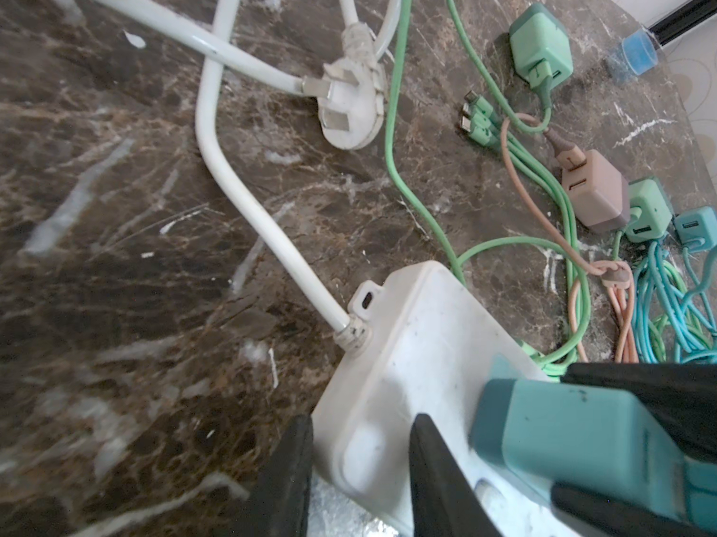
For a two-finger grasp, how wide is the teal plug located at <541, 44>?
4.4 centimetres
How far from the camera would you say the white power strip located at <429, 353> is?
10.8 centimetres
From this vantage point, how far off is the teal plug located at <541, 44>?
22.9 centimetres
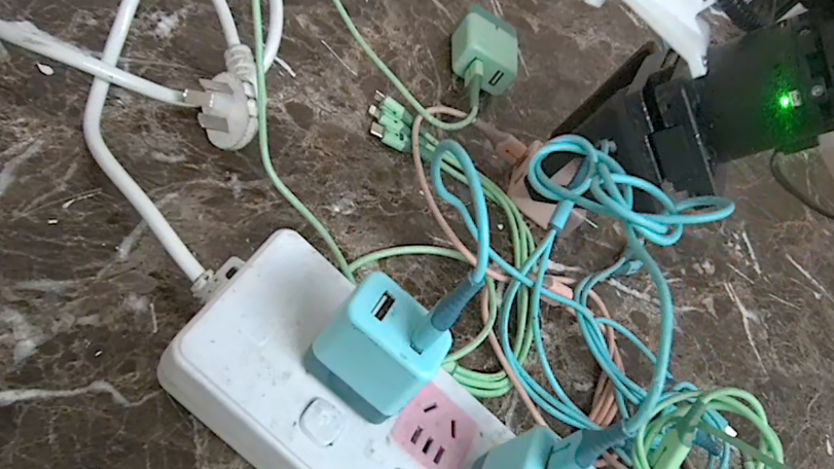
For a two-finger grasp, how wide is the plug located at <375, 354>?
4.0 centimetres
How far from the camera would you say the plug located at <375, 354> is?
24.5 centimetres
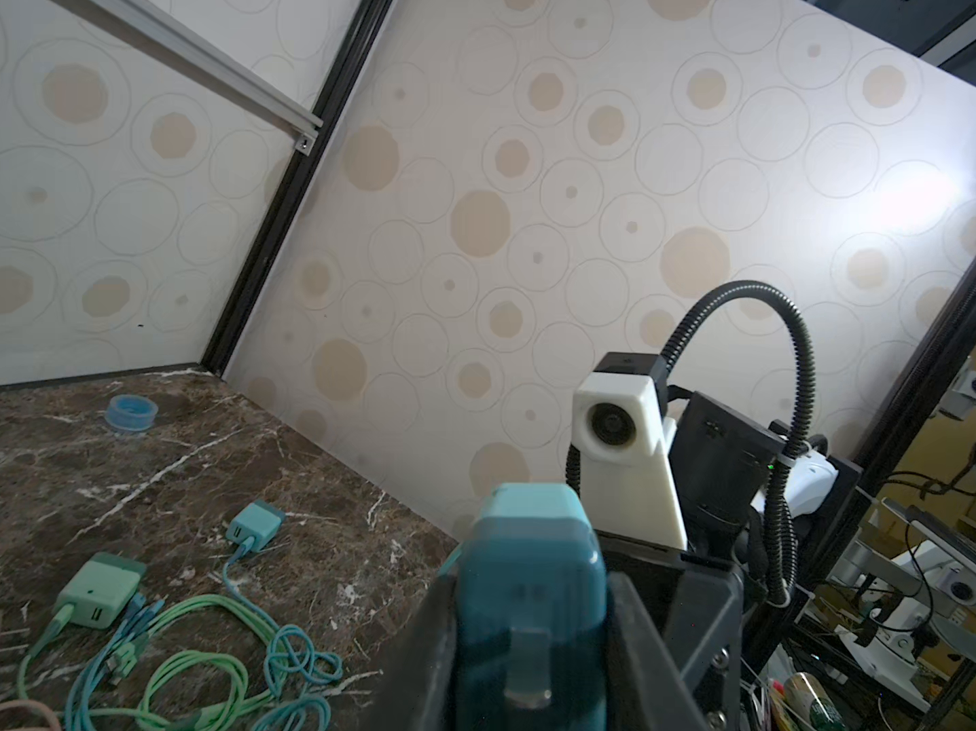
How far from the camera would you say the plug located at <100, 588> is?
36.2 centimetres
